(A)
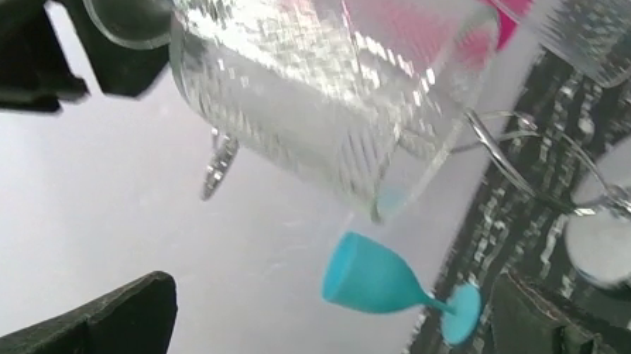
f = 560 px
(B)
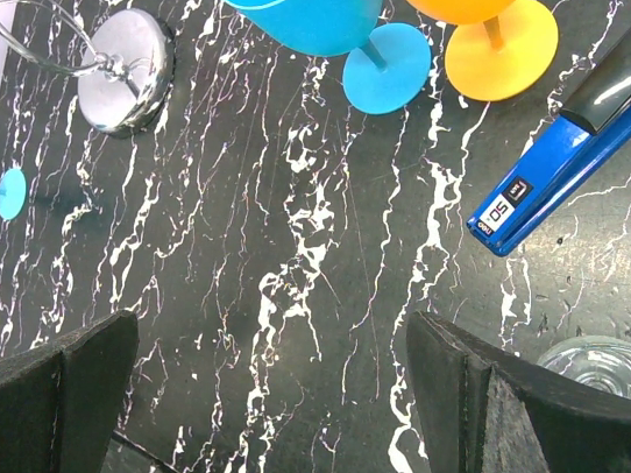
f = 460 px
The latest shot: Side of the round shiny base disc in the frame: right.
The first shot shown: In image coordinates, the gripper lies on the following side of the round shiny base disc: left.
